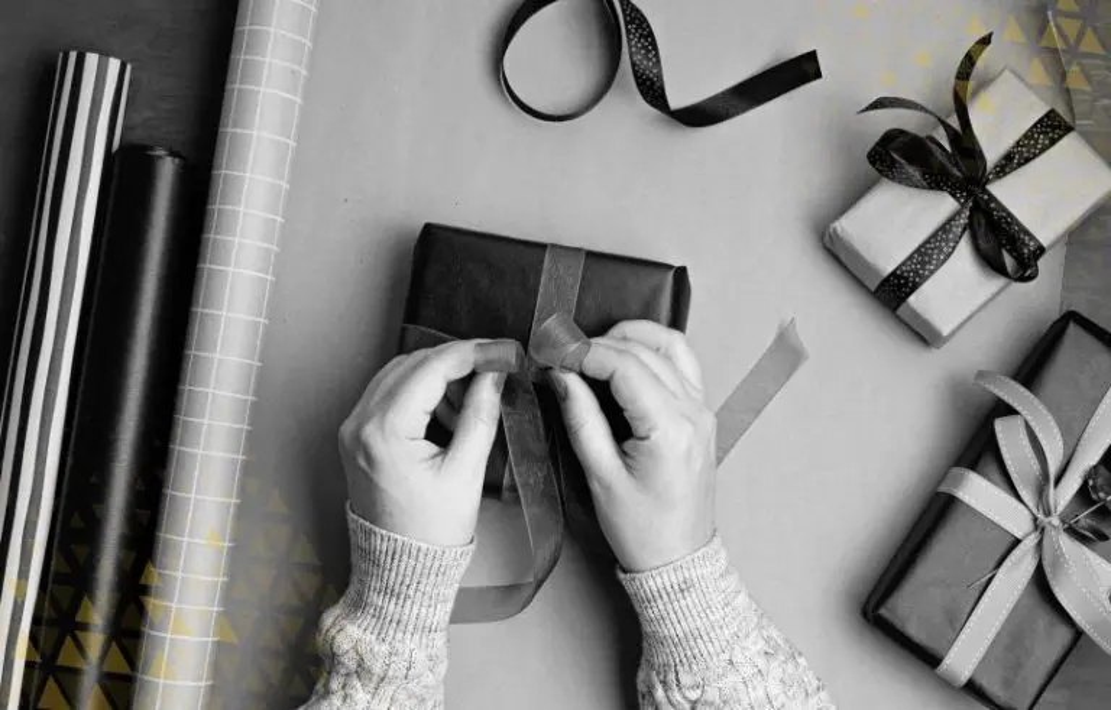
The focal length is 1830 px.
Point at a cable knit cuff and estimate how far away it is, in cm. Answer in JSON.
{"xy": [401, 583], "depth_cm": 95.9}
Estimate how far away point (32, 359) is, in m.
1.014
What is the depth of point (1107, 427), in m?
1.025
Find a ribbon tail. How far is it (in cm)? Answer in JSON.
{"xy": [533, 505], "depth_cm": 98.9}
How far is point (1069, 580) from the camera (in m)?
1.005
